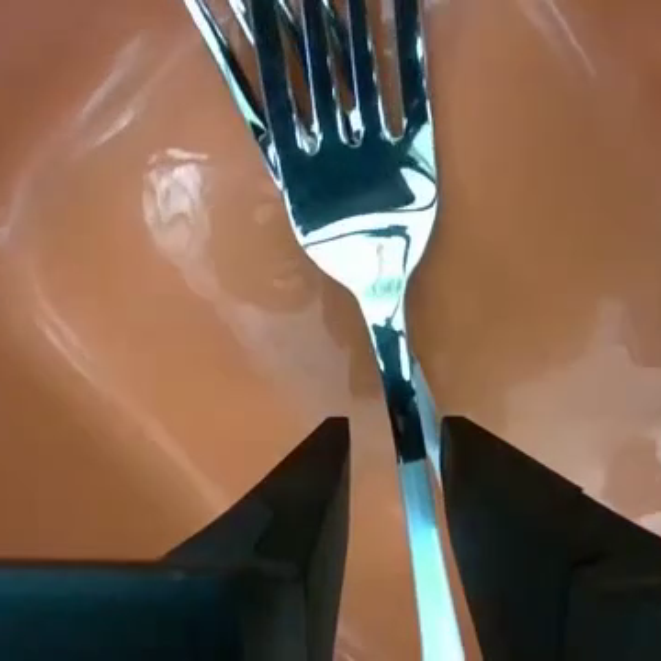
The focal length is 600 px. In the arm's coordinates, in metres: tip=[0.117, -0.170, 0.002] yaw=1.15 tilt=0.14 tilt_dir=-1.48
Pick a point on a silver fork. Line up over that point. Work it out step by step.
Silver fork: at (355, 175)
Where the gripper would land: (394, 415)
Gap right in the image ≈ -0.008 m
Gap up in the image ≈ 0.046 m
Image right, in the arm's axes = (cos(yaw), sin(yaw)) = (cos(1.15), sin(1.15)) = (0.408, 0.913)
Image up, in the arm's axes = (-sin(yaw), cos(yaw)) = (-0.913, 0.408)
Move = gap right · image right + gap up · image up = -0.008 · (0.408, 0.913) + 0.046 · (-0.913, 0.408) = (-0.045, 0.011) m
Target = tip + move = (0.117, -0.170) + (-0.045, 0.011) = (0.072, -0.159) m
Length of the move = √((-0.045)² + 0.011²) = 0.046 m
Lined up before the move (within 0.02 m)? 0.046 ≥ 0.02, so no
